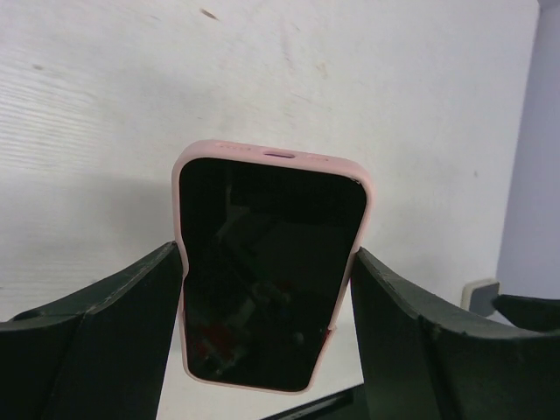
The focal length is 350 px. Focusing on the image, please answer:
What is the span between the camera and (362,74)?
1.221ft

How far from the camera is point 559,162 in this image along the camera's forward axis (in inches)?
27.07

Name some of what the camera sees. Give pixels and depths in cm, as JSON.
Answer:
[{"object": "purple wall", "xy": [534, 175], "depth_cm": 71.5}]

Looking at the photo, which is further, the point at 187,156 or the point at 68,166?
the point at 68,166

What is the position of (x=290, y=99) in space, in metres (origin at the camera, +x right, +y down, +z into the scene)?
(0.012, -0.105, 0.314)

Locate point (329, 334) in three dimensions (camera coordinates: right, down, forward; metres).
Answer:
(0.025, 0.059, 0.167)

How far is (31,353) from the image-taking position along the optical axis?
0.06m

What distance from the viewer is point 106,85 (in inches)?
8.60

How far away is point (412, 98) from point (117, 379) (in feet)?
1.48

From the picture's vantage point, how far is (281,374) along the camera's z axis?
183 millimetres

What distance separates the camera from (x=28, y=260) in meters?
0.20

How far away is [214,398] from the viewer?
0.30 m

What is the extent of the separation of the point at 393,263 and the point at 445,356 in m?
0.41

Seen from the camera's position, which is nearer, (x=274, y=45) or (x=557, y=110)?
(x=274, y=45)

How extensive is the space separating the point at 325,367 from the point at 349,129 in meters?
0.27

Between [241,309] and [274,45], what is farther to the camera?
[274,45]

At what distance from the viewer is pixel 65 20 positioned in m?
0.20

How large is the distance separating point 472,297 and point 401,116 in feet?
1.27
